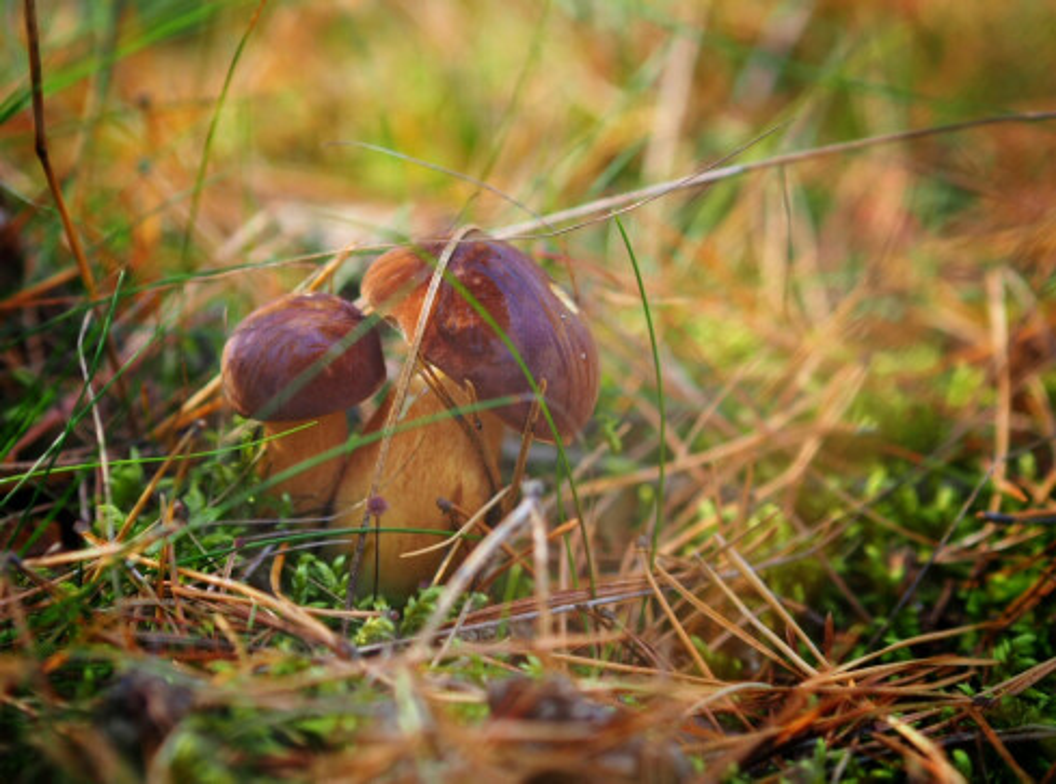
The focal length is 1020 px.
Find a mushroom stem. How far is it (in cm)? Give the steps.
Position in the image: (415, 489)
Opposite edges: (372, 588), (454, 385)
Size in pixels = √((454 - 372)² + (588 - 385)²) = 219 px
Real size ≈ 4.8 cm
Distance = focal length · real size / size in pixels = 1020 · 4.8 / 219 = 22.4 cm
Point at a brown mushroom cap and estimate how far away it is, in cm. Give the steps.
Position in the image: (480, 342)
Opposite edges: (385, 253), (597, 400)
Size in pixels = √((597 - 385)² + (400 - 253)²) = 258 px
Real size ≈ 5.3 cm
Distance = focal length · real size / size in pixels = 1020 · 5.3 / 258 = 21.0 cm
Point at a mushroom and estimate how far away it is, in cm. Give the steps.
Position in the image: (465, 381)
Opposite edges: (383, 592), (521, 255)
Size in pixels = √((521 - 383)² + (592 - 255)²) = 364 px
Real size ≈ 7.5 cm
Distance = focal length · real size / size in pixels = 1020 · 7.5 / 364 = 21.0 cm
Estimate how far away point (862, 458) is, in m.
0.292
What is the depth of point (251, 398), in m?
0.204
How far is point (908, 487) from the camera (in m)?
0.275
